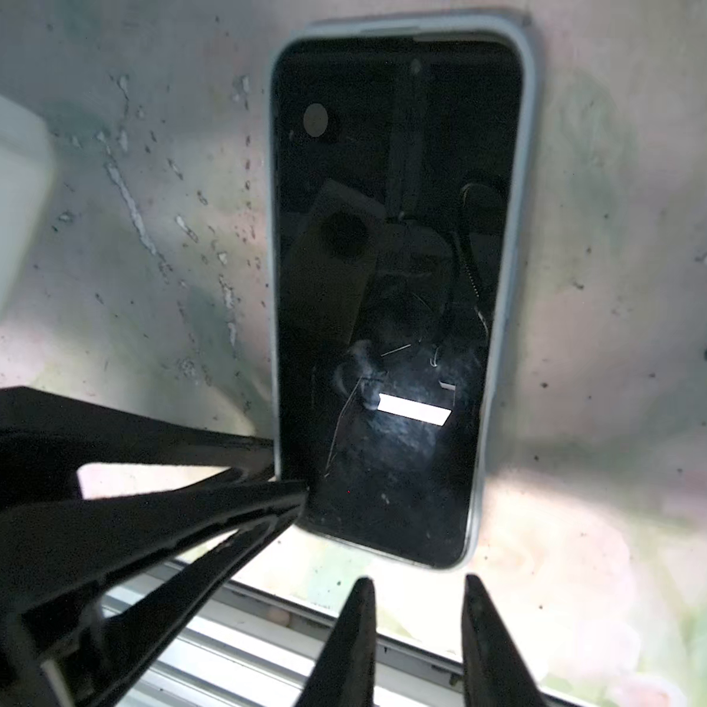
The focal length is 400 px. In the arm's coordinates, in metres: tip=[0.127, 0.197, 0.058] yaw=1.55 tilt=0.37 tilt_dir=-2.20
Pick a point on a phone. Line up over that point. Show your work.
Phone: pixel (400, 99)
Spot straight below the gripper: (445, 499)
Error right in the image ≈ -0.013 m
Error up in the image ≈ 0.110 m
Image right, in the arm's axes = (cos(yaw), sin(yaw)) = (cos(1.55), sin(1.55)) = (0.021, 1.000)
Image up, in the arm's axes = (-sin(yaw), cos(yaw)) = (-1.000, 0.021)
Move = error right × image right + error up × image up = -0.013 × (0.021, 1.000) + 0.110 × (-1.000, 0.021) = (-0.110, -0.011) m
Goal = tip + move = (0.127, 0.197) + (-0.110, -0.011) = (0.017, 0.186) m
Distance to move = √((-0.110)² + (-0.011)²) = 0.111 m
Lined up already (within 0.02 m)? 0.111 ≥ 0.02, so no
